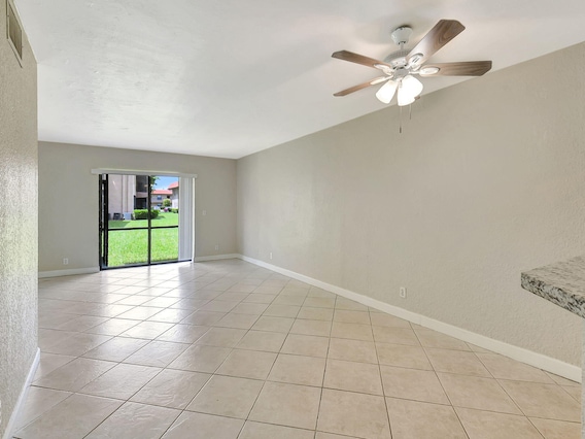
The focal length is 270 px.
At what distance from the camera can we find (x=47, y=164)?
195 inches

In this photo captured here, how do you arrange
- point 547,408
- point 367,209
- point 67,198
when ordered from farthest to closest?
point 67,198 > point 367,209 > point 547,408

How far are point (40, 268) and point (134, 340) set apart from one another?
3.72 meters

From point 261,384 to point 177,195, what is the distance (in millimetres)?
5332

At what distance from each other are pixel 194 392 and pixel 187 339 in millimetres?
854

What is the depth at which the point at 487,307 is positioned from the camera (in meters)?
2.53

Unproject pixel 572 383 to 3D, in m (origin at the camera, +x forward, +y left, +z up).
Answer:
(2.06, -2.07, -1.22)

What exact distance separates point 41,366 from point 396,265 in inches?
139

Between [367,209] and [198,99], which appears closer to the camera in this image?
[198,99]

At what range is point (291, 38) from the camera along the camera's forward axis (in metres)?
1.92

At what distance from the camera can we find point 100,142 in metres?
5.10

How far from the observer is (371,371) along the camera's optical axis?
2216mm

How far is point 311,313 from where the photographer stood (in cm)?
341

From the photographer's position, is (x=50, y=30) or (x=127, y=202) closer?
(x=50, y=30)

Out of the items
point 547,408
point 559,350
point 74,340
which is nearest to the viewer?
point 547,408

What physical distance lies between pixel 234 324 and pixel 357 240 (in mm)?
1929

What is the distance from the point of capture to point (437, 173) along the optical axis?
2893 mm

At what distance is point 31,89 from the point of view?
203cm

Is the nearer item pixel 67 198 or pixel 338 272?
pixel 338 272

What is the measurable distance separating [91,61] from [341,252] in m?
3.49

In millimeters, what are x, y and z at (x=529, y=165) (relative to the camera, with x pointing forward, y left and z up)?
(2291, -1965, 448)

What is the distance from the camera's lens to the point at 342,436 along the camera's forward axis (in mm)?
1582

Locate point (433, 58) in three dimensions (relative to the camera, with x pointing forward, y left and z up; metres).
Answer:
(2.27, -1.16, 1.33)
